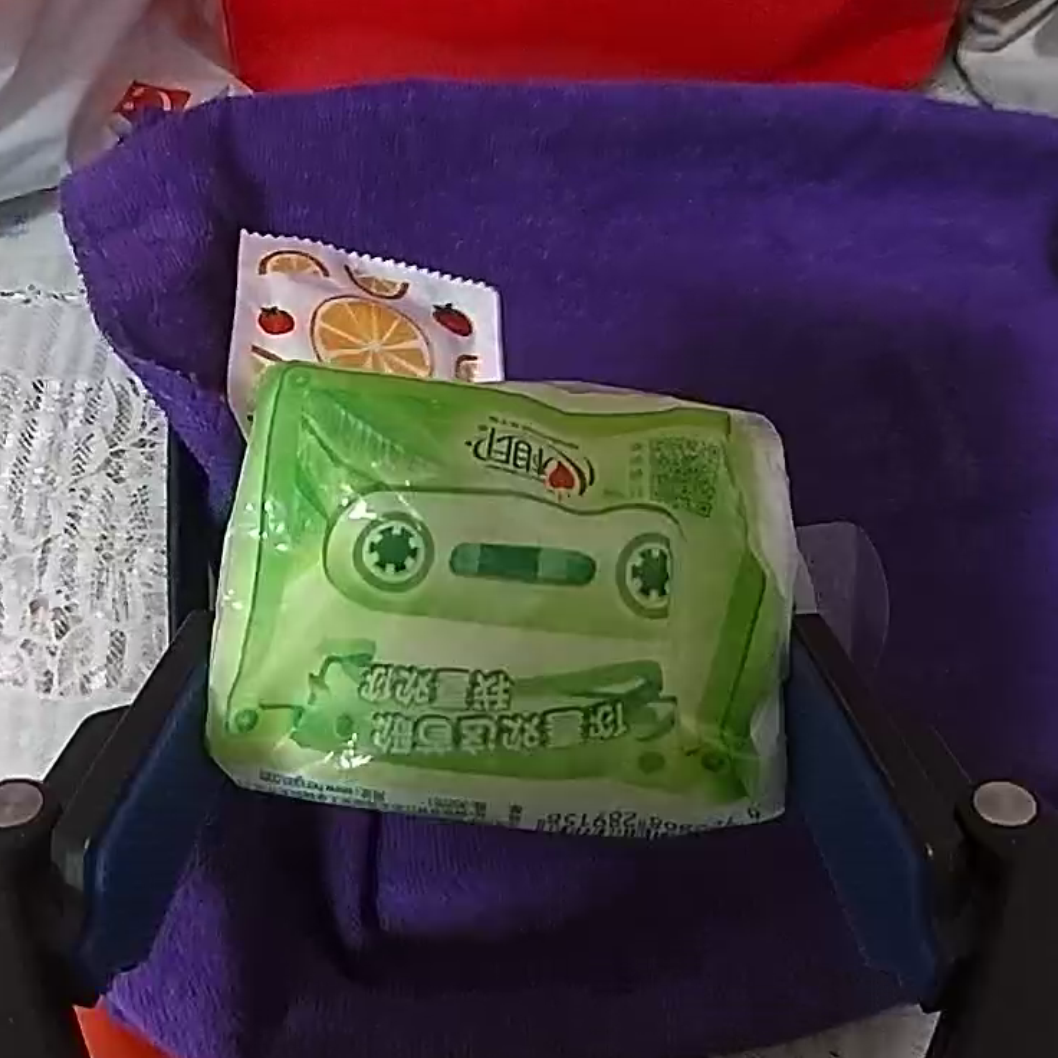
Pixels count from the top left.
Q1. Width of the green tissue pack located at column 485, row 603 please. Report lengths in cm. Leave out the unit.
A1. 6.9

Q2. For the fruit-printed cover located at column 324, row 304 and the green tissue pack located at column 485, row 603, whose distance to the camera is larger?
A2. fruit-printed cover

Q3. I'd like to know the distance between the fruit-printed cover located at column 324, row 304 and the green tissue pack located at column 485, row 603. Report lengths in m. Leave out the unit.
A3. 0.105

